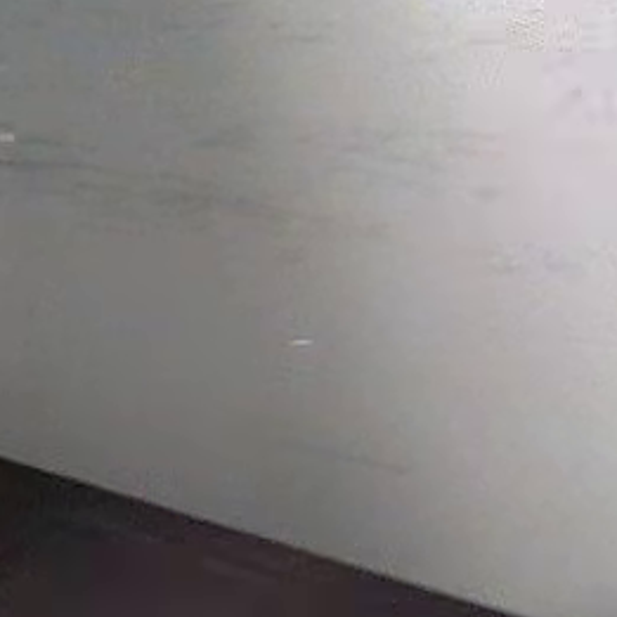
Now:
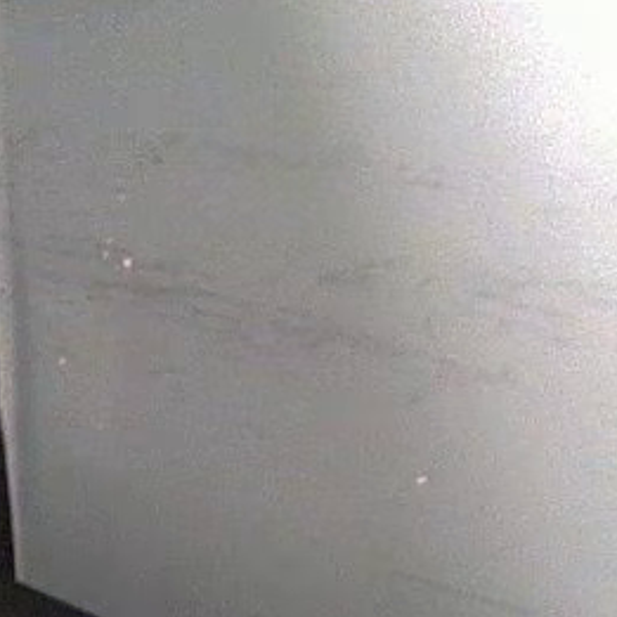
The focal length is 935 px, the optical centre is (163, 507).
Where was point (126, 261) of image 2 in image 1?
[4, 135]
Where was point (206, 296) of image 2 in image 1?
[86, 167]
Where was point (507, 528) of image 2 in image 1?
[380, 384]
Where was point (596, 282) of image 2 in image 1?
[461, 130]
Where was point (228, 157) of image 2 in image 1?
[106, 19]
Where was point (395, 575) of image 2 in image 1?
[275, 442]
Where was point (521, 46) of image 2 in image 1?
out of view
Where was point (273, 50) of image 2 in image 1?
out of view
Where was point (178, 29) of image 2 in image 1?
out of view
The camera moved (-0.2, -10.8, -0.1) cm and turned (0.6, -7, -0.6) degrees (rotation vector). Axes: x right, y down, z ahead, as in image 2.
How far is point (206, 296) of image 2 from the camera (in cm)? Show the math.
In image 1: (86, 167)
Lens distortion: small
Without the rotation = (86, 167) rotated by (-0.6, 7, 0.6) degrees = (204, 179)
Disparity in y = 179 - 296 = -117 px
Pixels from centre = 179 - 507 = -328 px
Depth = (focal length · move down - pixels from centre · move ahead) / disparity = (935 · (-10.8) - (-328) · (-0.1)) / (-117) = (-10098 - 32.8) / (-117) = -10130.8 / (-117) = 86.6 cm
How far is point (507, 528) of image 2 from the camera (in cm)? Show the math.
In image 1: (380, 384)
Lens distortion: small
Without the rotation = (380, 384) rotated by (-0.6, 7, 0.6) degrees = (505, 393)
Disparity in y = 393 - 528 = -135 px
Pixels from centre = 393 - 507 = -114 px
Depth = (focal length · move down - pixels from centre · move ahead) / disparity = (935 · (-10.8) - (-114) · (-0.1)) / (-135) = (-10098 - 11.4) / (-135) = -10109.4 / (-135) = 74.9 cm
